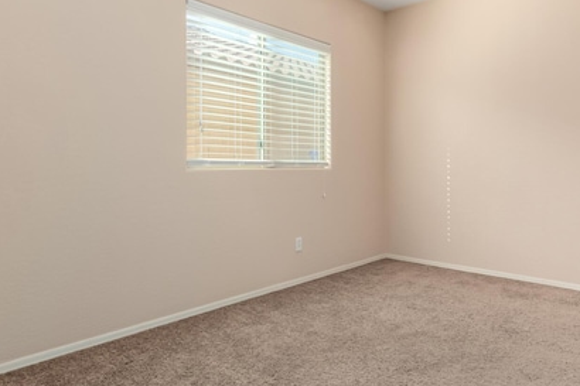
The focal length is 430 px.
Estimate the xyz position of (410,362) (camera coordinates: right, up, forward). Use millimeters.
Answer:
(613, -847, 2179)

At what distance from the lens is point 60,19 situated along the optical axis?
7.82 feet

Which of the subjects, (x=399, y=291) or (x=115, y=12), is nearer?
(x=115, y=12)

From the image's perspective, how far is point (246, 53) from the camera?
10.8 feet

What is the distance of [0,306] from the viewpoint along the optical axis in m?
2.28

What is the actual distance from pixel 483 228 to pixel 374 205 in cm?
111

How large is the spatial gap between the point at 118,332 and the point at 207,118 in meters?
1.44

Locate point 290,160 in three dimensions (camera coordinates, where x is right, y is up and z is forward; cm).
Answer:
(2, 28, 368)

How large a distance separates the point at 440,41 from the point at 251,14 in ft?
6.27

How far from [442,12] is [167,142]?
9.44 ft

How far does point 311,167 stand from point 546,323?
2130mm

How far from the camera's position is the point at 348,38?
4063 mm

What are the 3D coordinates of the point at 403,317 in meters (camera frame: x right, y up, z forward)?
(0.75, -0.81, 2.83)

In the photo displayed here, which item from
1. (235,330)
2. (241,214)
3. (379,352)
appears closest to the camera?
(379,352)

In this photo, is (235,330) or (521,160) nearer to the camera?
(235,330)

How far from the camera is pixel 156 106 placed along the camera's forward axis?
2.78m

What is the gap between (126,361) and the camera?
7.77 ft

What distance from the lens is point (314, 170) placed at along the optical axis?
3.83 metres

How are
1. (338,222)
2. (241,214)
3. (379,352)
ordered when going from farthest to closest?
(338,222) > (241,214) > (379,352)

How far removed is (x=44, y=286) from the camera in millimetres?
2407

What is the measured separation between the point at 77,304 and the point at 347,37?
10.1 feet

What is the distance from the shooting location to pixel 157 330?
9.19 feet
